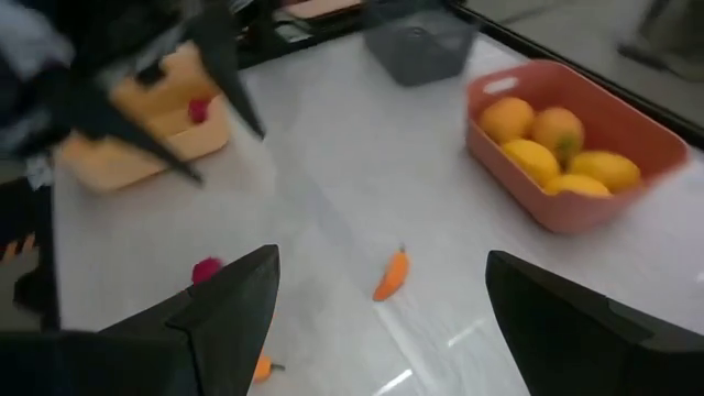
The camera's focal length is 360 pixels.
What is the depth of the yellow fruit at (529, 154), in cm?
38.7
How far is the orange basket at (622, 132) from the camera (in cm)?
40.9
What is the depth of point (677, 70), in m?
2.032
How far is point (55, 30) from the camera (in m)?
0.177
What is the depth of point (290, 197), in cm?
42.0
